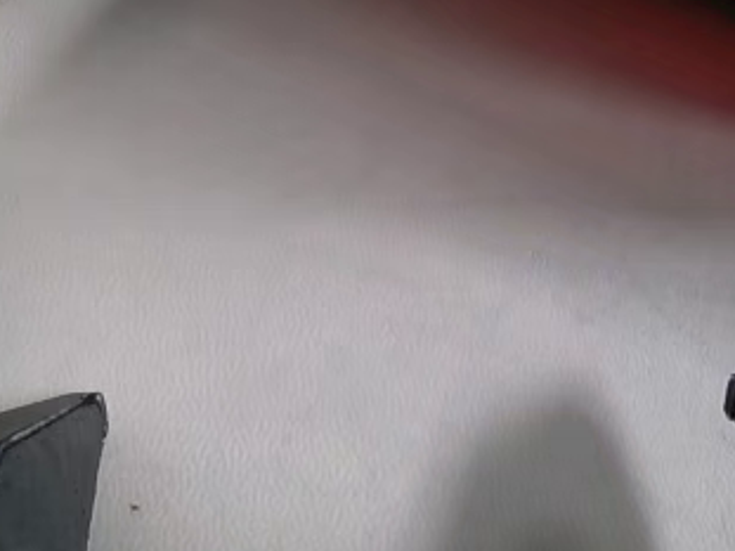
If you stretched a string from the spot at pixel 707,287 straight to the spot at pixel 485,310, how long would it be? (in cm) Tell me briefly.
Approximately 3.8 cm.
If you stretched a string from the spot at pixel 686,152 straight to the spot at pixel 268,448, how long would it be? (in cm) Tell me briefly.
Approximately 9.3 cm.
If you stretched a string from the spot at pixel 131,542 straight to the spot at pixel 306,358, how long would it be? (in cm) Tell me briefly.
Approximately 3.3 cm.
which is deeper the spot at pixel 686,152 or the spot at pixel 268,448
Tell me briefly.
The spot at pixel 686,152 sits farther back.
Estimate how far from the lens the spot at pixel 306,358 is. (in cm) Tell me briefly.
Depth: 12.0 cm.
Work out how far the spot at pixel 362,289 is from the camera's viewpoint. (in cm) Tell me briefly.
About 12.9 cm from the camera.
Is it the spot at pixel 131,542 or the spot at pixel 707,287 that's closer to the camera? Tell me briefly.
The spot at pixel 131,542, by the look of it.
